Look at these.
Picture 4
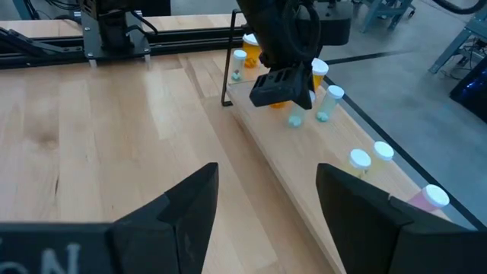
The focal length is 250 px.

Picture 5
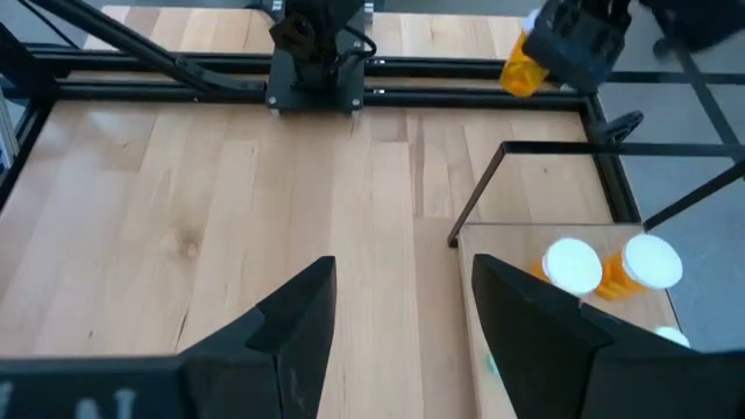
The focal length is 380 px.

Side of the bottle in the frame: right.
